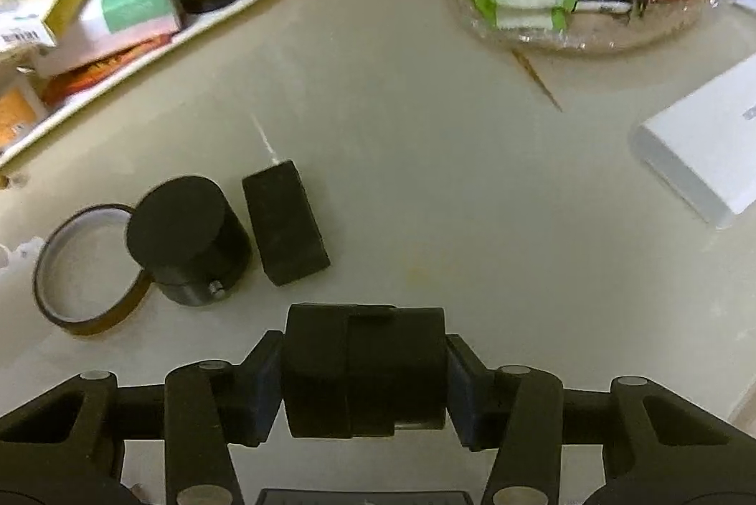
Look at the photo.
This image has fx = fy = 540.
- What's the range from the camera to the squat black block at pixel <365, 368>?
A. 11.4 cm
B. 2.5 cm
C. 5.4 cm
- A.
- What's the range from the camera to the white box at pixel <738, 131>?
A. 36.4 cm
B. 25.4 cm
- B.
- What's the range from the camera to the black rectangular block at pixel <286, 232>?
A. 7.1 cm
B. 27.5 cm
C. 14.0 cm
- B.
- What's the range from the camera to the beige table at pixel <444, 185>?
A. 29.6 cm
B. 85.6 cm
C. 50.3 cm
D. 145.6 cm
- A.
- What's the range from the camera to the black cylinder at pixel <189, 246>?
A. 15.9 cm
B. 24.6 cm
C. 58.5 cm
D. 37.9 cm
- B.
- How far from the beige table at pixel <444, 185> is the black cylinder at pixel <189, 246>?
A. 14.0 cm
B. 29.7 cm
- A.
